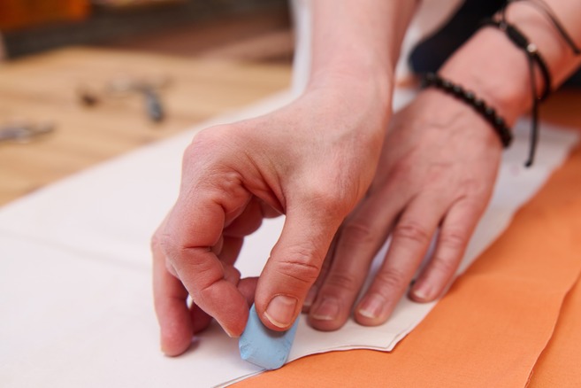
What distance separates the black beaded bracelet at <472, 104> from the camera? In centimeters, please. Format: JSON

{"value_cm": 53.2}

